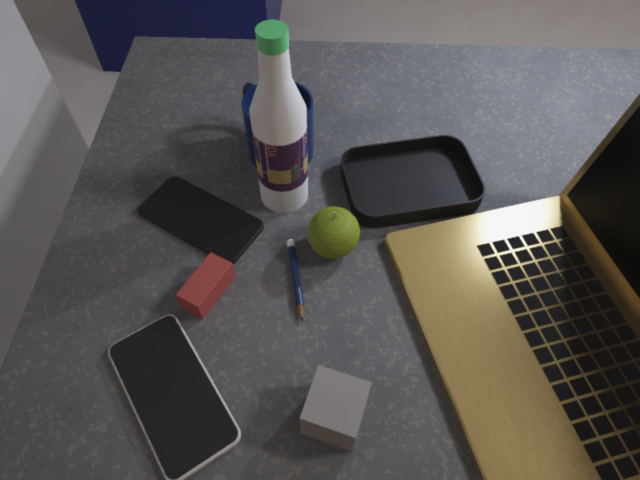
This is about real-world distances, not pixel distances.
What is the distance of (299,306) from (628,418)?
334 mm

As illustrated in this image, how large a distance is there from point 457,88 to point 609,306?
0.388m

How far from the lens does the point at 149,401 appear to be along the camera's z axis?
491 millimetres

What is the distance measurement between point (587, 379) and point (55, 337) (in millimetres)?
544

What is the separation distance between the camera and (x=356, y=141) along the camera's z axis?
0.705 m

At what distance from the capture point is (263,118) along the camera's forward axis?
20.33 inches

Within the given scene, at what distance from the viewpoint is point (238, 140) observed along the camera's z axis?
27.74 inches

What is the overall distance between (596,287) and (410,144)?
0.927 feet

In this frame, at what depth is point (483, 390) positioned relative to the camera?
1.625 feet

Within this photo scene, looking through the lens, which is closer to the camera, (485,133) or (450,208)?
(450,208)

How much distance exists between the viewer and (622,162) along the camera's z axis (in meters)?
0.545

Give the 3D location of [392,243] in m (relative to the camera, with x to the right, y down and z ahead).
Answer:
(0.084, 0.004, 0.593)

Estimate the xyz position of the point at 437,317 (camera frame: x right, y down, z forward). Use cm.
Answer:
(12.4, 8.2, 54.0)

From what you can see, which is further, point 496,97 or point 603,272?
point 496,97

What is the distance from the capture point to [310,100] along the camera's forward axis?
62.8cm

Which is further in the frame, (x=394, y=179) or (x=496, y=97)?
(x=496, y=97)

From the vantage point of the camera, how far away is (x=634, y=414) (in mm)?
482

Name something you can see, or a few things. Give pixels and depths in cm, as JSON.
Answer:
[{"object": "phone", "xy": [173, 398], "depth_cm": 49.3}, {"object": "bottle", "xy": [279, 123], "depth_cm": 51.6}]
